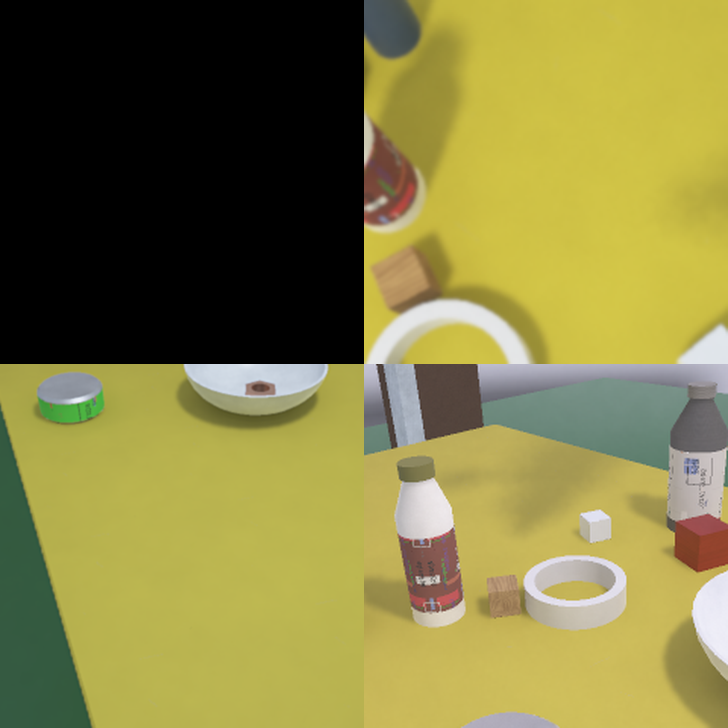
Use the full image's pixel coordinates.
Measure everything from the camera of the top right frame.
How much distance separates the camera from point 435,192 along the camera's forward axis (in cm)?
41.9

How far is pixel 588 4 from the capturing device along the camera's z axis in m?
0.446

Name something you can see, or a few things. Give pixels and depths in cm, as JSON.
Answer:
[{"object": "cube", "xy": [407, 280], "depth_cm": 37.3}]

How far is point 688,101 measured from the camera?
1.362ft

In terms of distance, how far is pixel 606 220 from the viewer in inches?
15.68

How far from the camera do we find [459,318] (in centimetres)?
36.6
